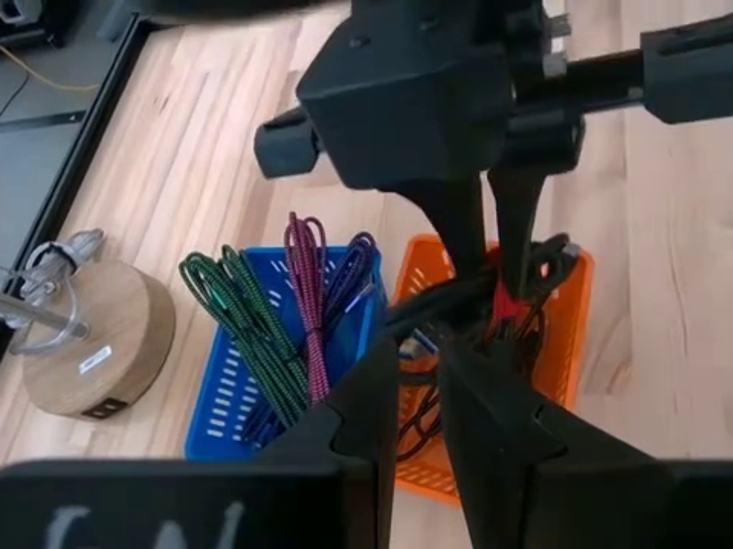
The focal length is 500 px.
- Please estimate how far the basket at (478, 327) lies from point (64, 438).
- about 0.398 m
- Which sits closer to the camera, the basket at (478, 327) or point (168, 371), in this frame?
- the basket at (478, 327)
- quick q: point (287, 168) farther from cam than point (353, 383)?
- yes
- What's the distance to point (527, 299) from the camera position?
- about 0.240 m
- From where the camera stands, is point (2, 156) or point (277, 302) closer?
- point (277, 302)
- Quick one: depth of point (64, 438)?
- about 0.433 m
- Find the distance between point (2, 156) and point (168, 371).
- about 2.695 m
